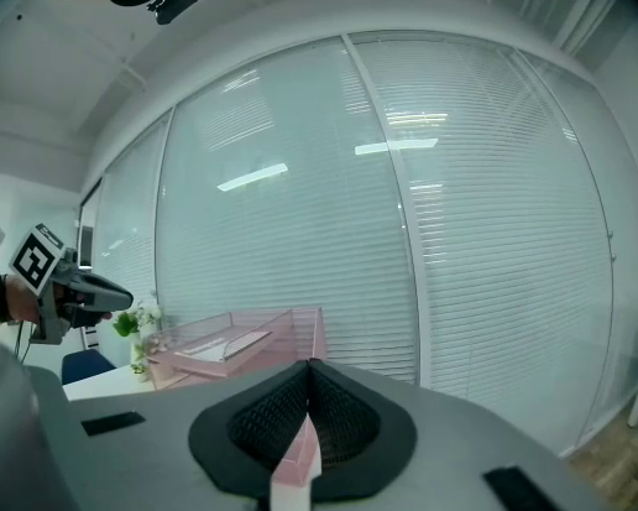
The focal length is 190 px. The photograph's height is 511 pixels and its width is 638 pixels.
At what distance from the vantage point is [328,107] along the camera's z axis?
0.62 metres

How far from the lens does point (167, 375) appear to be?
1.792 feet

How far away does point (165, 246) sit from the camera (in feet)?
2.39

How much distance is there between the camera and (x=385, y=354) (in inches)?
19.78

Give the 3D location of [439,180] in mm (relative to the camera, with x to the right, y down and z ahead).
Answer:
(382, -241, 518)

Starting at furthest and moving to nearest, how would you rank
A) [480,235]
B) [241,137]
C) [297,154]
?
[241,137] → [297,154] → [480,235]

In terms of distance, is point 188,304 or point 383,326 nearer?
point 383,326

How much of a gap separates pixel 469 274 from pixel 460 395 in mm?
395

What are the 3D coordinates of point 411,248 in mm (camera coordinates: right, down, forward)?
(266, -23, 510)

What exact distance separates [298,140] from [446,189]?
1.757 feet

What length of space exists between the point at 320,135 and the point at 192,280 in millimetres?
755

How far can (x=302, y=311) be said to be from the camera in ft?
1.76

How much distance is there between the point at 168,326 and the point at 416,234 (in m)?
1.07

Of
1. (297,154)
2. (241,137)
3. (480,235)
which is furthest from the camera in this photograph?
(241,137)

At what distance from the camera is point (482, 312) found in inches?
17.77

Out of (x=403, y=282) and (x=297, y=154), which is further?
(x=297, y=154)

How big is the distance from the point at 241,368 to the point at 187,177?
886mm

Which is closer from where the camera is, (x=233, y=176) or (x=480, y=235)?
(x=480, y=235)

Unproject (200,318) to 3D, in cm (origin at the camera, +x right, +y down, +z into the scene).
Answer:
(-47.5, 25.2, 64.9)

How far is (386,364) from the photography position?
1.635 feet

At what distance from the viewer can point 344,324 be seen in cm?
53.7

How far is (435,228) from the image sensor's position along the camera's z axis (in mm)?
507

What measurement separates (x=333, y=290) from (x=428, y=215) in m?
0.36
